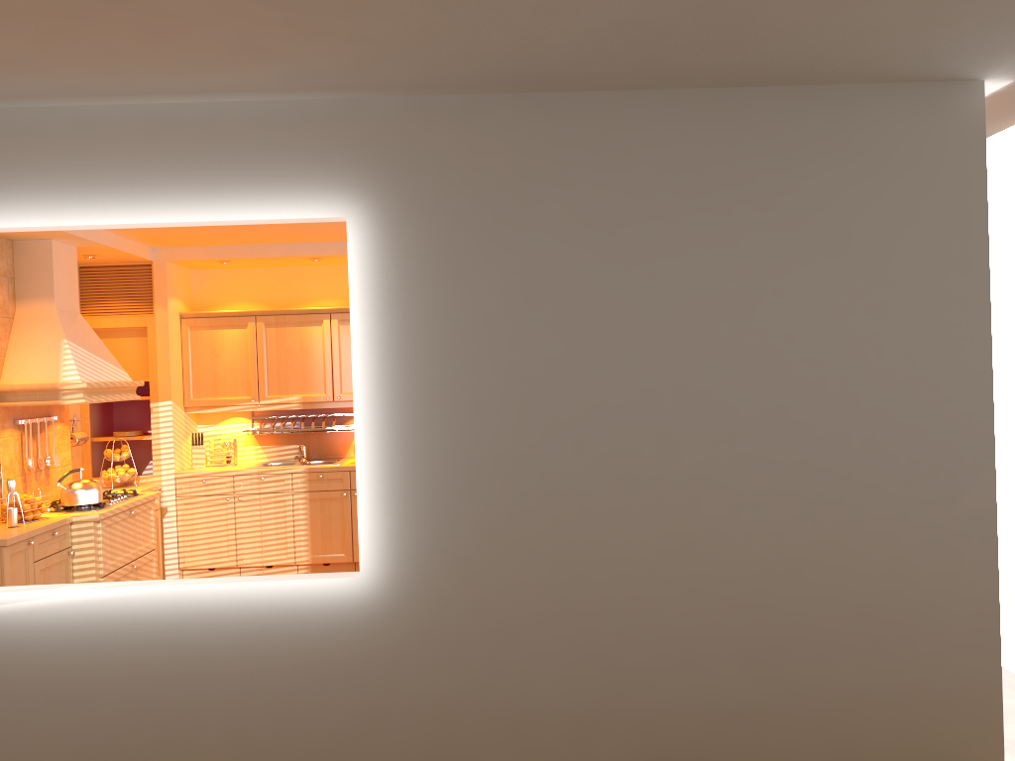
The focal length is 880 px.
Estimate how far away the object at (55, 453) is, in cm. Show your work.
Edges: (54, 417), (57, 467)
Actual size: about 33.8 cm
Size in pixels = sqrt((57 - 54)^2 + (467 - 417)^2) = 50 px
Distance = focal length * actual size / size in pixels = 880 * 33.8 / 50 = 594.9 cm
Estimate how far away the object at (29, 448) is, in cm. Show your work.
Edges: (28, 420), (30, 470)
Actual size: about 32.1 cm
Size in pixels = sqrt((30 - 28)^2 + (470 - 420)^2) = 50 px
Distance = focal length * actual size / size in pixels = 880 * 32.1 / 50 = 565.0 cm
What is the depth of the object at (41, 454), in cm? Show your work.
Edges: (37, 422), (43, 468)
Actual size: about 30.1 cm
Size in pixels = sqrt((43 - 37)^2 + (468 - 422)^2) = 46 px
Distance = focal length * actual size / size in pixels = 880 * 30.1 / 46 = 575.8 cm
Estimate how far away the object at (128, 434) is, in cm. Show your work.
Edges: (112, 435), (144, 433)
Actual size: about 25.2 cm
Size in pixels = sqrt((144 - 112)^2 + (435 - 433)^2) = 32 px
Distance = focal length * actual size / size in pixels = 880 * 25.2 / 32 = 693.0 cm
